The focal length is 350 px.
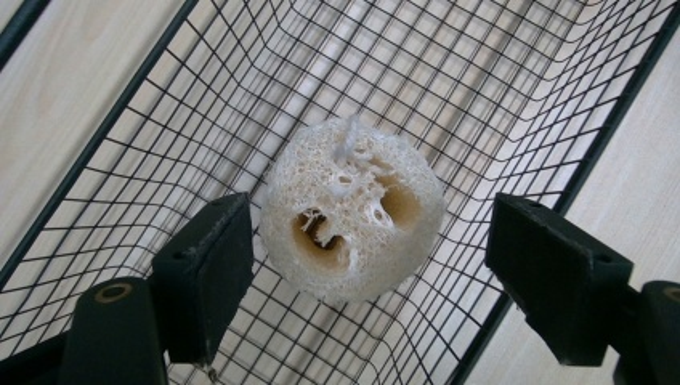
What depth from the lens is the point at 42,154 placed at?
0.20 m

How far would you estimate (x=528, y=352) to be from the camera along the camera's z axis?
0.19 m

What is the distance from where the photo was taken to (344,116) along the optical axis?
19.5 cm

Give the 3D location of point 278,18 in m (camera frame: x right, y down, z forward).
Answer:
(-0.036, -0.100, 0.199)

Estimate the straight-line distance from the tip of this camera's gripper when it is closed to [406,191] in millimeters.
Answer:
14

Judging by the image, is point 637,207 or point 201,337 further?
point 637,207

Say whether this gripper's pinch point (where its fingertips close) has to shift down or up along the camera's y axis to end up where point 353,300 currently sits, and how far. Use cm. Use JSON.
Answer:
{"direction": "down", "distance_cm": 3.0}

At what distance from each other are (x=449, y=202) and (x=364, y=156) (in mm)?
101

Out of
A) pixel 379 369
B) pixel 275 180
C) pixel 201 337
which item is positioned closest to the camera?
pixel 201 337

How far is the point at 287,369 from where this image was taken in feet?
0.62

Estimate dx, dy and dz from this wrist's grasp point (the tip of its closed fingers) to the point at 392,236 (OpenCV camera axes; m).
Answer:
(0.007, 0.007, 0.001)

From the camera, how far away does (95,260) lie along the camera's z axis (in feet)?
0.63

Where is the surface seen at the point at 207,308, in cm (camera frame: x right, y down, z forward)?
(-2.6, 2.3, 6.8)

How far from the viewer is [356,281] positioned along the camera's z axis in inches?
4.60

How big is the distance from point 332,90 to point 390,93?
33 millimetres

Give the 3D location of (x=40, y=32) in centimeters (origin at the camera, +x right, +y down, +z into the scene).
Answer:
(-17.4, -9.3, 20.1)

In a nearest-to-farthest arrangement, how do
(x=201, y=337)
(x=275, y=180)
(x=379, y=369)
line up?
(x=201, y=337) < (x=275, y=180) < (x=379, y=369)

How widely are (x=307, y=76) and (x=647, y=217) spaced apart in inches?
8.08

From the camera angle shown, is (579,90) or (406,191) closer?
(406,191)

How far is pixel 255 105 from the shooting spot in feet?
0.64

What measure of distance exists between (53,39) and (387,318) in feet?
0.82

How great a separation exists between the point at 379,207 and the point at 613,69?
0.590ft

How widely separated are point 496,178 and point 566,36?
0.09 m

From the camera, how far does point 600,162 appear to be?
0.634 ft

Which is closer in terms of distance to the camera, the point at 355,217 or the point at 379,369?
the point at 355,217

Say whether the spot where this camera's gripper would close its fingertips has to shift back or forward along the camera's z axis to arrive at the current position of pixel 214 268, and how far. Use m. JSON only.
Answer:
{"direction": "back", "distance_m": 0.042}

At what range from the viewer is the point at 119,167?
0.641 feet
